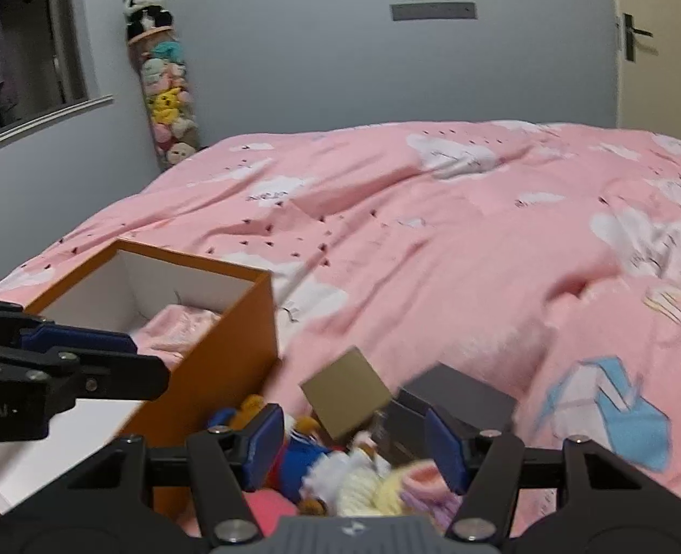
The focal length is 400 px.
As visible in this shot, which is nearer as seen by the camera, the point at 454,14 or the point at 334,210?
the point at 334,210

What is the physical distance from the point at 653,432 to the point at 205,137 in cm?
250.4

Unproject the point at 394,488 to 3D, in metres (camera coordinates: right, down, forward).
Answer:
(0.031, 0.120, 0.209)

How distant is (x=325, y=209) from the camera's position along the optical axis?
672 mm

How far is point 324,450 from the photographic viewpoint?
25.6 cm

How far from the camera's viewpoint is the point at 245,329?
33.9 cm

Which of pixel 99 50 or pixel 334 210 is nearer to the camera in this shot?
pixel 334 210

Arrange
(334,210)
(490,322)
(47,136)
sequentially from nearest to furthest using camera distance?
(490,322)
(334,210)
(47,136)

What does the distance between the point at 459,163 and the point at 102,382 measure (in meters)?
0.806

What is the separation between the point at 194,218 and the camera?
2.412 feet

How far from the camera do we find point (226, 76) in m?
2.050

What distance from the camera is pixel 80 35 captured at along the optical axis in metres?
1.531

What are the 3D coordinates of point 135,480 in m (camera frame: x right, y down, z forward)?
(-0.042, 0.040, 0.067)

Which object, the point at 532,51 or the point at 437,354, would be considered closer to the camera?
the point at 437,354

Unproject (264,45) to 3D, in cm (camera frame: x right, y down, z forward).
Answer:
(-42.3, -127.3, 194.3)

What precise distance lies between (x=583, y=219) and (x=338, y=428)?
324 millimetres

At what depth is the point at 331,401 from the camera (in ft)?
1.031

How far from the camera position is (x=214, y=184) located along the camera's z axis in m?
0.860

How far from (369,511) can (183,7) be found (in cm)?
254.8

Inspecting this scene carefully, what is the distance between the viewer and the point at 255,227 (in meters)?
0.594

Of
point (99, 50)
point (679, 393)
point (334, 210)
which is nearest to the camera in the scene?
point (679, 393)

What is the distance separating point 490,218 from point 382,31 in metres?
1.831

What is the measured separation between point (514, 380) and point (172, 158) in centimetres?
232.9
